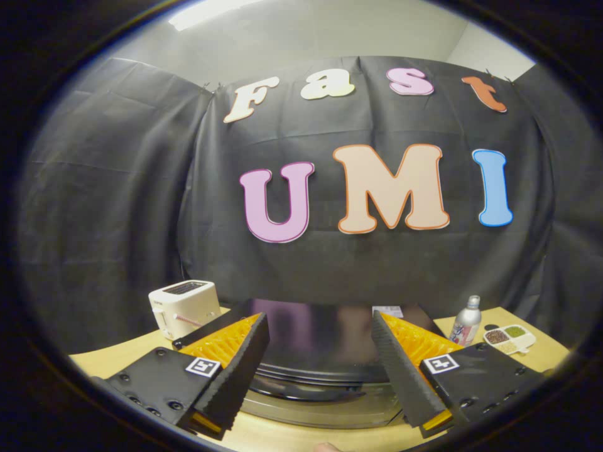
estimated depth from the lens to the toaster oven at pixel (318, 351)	196 millimeters
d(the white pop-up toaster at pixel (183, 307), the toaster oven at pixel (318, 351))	378 millimeters
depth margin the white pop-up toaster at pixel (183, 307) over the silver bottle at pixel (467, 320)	135 millimeters
